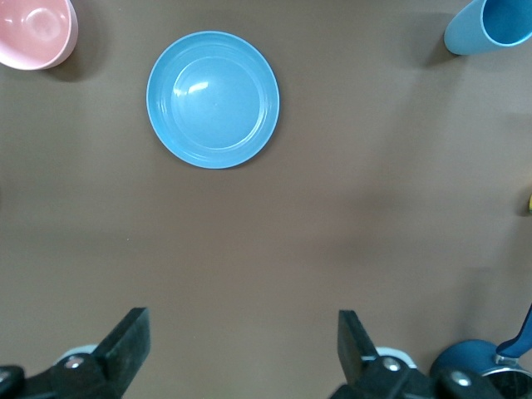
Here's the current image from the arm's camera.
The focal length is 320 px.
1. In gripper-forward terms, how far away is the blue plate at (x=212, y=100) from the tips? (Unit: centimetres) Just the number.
35.9
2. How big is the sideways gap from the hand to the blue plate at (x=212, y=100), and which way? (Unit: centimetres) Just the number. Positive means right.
-7.2
